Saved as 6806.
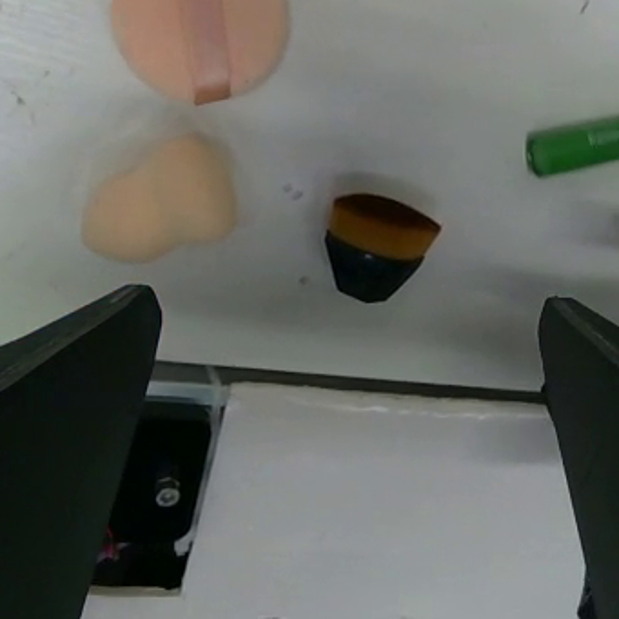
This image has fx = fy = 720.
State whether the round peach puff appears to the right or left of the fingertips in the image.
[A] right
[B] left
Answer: B
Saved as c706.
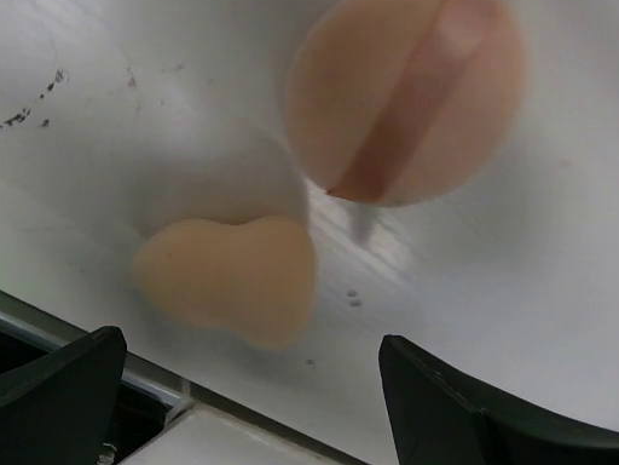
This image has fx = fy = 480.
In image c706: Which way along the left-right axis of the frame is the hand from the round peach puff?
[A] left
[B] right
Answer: A
